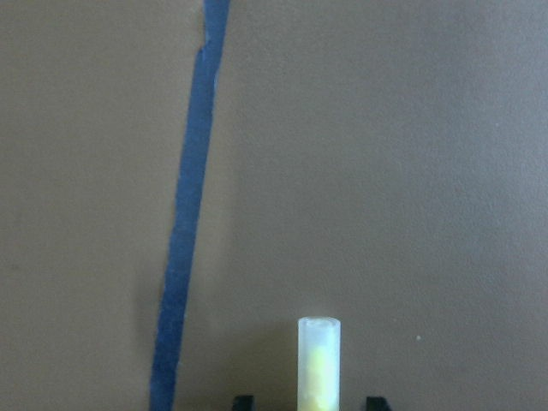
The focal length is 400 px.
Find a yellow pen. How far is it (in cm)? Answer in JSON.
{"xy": [319, 360], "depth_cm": 15.0}
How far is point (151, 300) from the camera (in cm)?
15.5
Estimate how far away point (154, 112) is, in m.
0.155
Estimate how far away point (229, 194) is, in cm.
15.5
